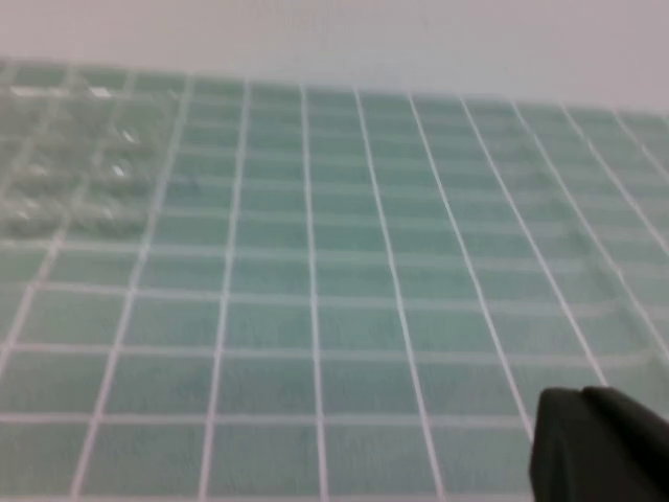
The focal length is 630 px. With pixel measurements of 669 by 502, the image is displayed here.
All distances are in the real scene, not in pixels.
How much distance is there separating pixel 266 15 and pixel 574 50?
264 mm

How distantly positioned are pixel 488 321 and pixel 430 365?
51 millimetres

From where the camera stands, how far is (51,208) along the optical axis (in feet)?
1.248

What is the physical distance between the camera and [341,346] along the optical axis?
1.064 ft

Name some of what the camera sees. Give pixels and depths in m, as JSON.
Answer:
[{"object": "tray", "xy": [73, 157], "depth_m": 0.424}]

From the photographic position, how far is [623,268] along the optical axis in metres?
0.404

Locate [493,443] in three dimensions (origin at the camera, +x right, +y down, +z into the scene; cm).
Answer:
(7.4, 8.2, 29.1)

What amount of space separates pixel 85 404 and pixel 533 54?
457mm

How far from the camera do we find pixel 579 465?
0.088m

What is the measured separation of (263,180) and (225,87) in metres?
0.138

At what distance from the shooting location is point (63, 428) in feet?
0.891

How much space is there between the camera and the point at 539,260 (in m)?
0.399

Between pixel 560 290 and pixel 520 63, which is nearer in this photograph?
pixel 560 290

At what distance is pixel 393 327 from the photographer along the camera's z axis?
0.339m

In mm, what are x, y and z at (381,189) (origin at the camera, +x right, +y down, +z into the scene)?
(34, -52, 440)

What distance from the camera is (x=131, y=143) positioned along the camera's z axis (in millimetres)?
445

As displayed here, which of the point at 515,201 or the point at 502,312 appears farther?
the point at 515,201

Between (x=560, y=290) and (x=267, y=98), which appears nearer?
(x=560, y=290)
